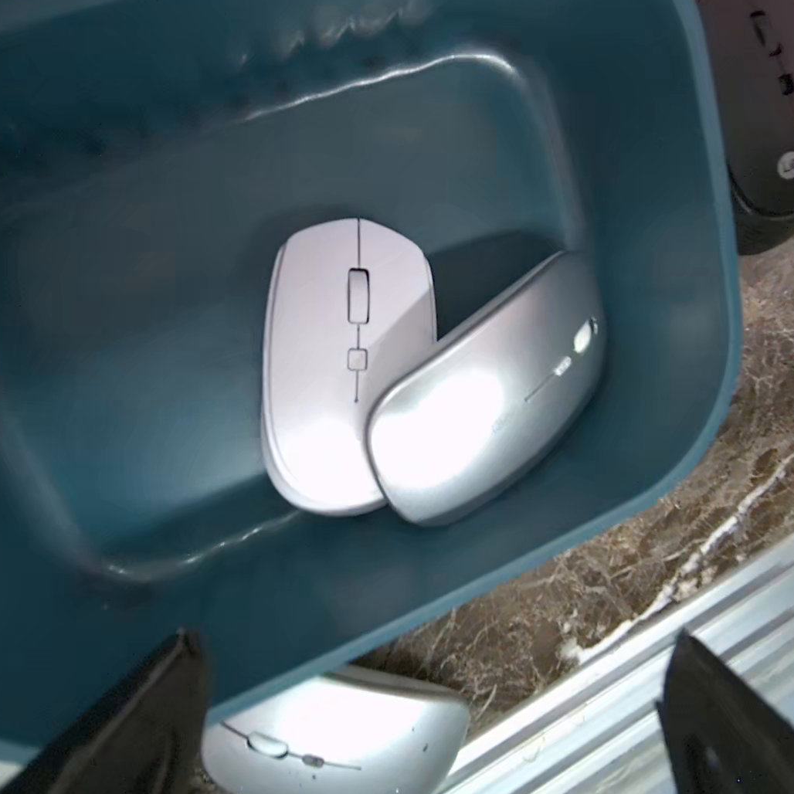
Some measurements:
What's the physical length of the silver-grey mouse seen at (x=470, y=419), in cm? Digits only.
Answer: 10.0
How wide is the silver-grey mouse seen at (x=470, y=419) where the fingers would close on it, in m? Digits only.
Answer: 0.053
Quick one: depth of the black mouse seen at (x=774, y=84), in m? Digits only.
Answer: 0.194
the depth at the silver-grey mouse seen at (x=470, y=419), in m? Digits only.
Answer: 0.167
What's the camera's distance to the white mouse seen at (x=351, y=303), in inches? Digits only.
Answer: 6.7
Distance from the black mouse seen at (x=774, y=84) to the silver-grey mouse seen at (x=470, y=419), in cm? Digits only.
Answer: 16.6
